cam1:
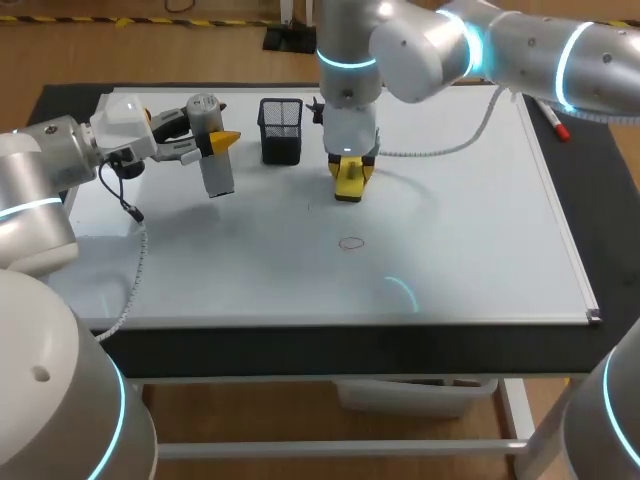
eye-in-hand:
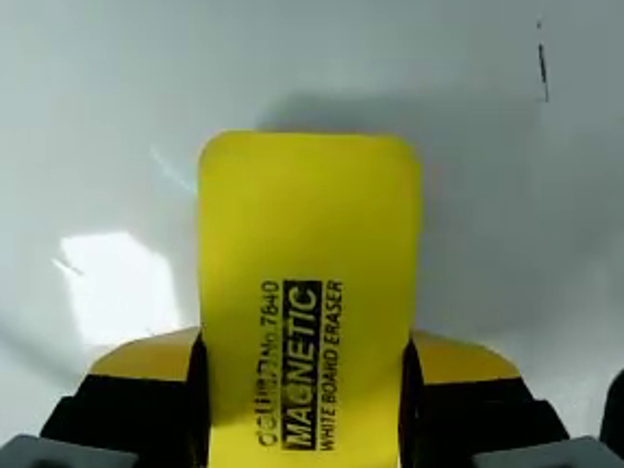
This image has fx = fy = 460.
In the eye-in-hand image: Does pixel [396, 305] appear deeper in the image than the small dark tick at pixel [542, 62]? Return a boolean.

False

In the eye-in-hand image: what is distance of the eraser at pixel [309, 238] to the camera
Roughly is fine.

9 cm.

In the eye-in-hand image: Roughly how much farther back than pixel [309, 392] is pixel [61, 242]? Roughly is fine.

3 cm.

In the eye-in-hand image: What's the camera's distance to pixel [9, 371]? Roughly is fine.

14 cm.

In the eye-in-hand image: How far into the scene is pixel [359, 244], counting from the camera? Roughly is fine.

9 cm.

